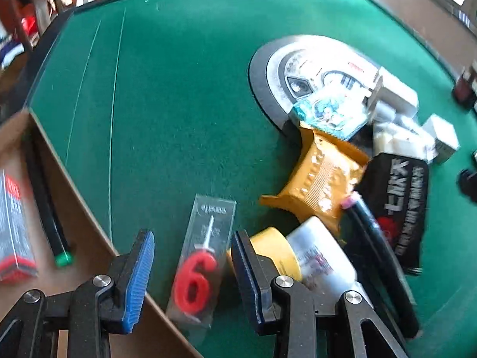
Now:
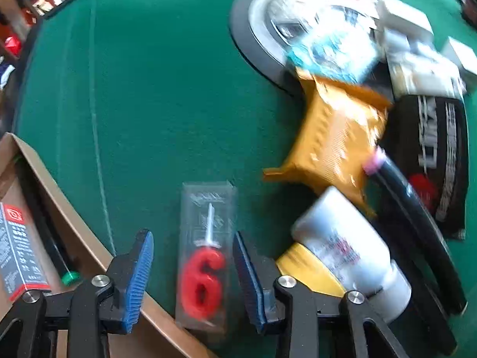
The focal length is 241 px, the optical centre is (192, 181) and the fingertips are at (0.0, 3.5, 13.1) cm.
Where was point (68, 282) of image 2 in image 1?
[63, 264]
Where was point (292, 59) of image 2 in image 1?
[297, 111]
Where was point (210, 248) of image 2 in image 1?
[206, 252]
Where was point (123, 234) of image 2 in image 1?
[123, 227]
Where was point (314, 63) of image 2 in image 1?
[314, 117]
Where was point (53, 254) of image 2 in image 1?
[51, 234]
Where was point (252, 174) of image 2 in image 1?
[248, 196]
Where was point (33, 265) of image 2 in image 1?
[23, 239]
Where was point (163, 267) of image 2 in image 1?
[158, 263]
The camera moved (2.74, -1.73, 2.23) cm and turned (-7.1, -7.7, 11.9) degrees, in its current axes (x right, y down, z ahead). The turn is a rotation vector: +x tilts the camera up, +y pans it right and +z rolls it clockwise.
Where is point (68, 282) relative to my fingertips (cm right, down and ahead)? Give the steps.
Same point in image 1: (63, 264)
Lens distortion: too large to triangulate
Estimated depth: about 15.0 cm
Right of the camera: about -9.1 cm
Down from the camera: about 7.5 cm
Offset = (right, down, depth) - fingertips = (-9.1, 7.5, 15.0) - (0.0, 3.5, 13.1) = (-9.1, 4.0, 1.9) cm
If I closed now, would that point be between the fingertips? no
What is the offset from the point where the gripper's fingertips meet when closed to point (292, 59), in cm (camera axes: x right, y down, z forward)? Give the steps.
Same point in image 1: (297, 111)
Lens distortion: too large to triangulate
Estimated depth: about 14.3 cm
Right of the camera: about 7.1 cm
Down from the camera: about -8.6 cm
Offset = (right, down, depth) - fingertips = (7.1, -8.6, 14.3) - (0.0, 3.5, 13.1) = (7.1, -12.1, 1.2) cm
If I closed now, would that point be between the fingertips? no
